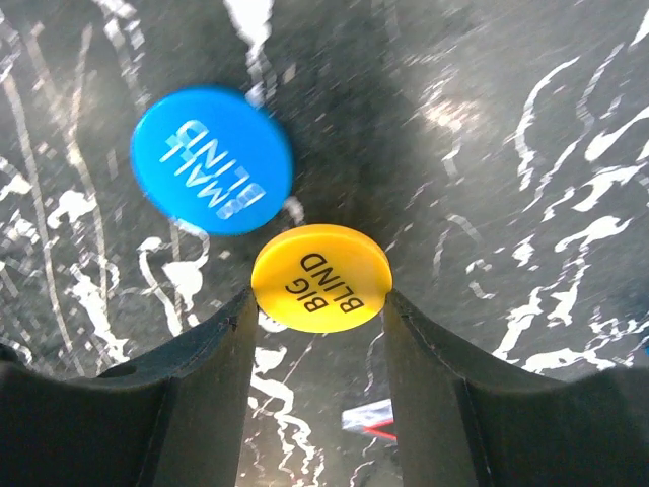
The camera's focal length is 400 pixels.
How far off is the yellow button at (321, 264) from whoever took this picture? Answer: 0.135 m
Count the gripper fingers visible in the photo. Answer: Two fingers
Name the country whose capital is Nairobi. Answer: Kenya
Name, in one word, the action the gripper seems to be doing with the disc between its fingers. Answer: Grasping
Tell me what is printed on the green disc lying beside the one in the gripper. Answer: That disc is blue; it says "MIND BMW".
